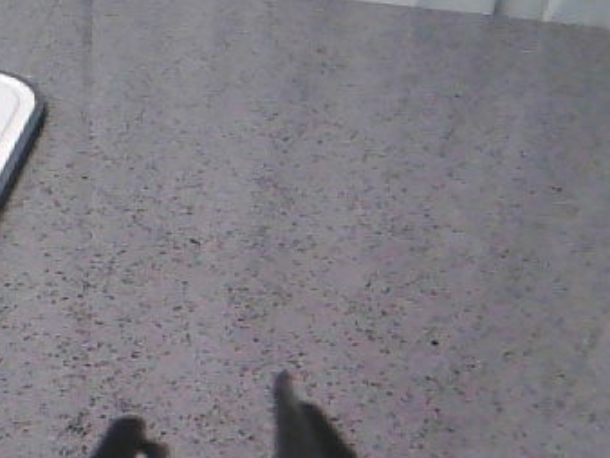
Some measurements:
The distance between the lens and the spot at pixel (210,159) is 51.0 centimeters.
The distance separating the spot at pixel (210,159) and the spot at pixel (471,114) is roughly 19.4 centimeters.
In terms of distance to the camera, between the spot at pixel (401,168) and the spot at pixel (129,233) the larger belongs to the spot at pixel (401,168).
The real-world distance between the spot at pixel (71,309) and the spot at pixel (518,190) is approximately 27.7 centimeters.
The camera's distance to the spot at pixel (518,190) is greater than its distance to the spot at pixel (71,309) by 14.6 centimeters.
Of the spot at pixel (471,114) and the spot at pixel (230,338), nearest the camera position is the spot at pixel (230,338).
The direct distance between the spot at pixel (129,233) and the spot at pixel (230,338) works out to 8.7 centimeters.
